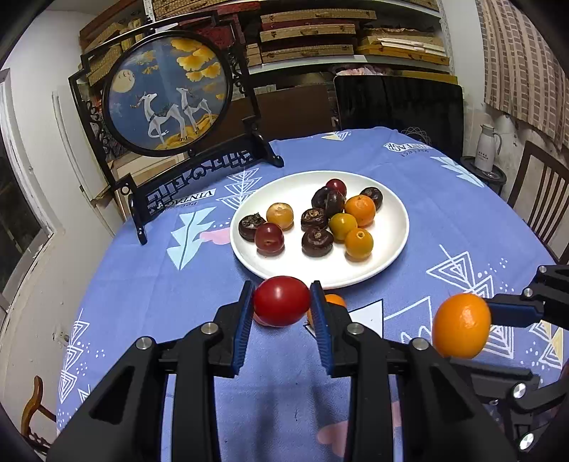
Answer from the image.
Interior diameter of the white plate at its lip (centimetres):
24.5
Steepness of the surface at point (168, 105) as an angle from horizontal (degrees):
88
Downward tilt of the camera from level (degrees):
40
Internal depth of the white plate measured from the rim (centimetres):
2.9
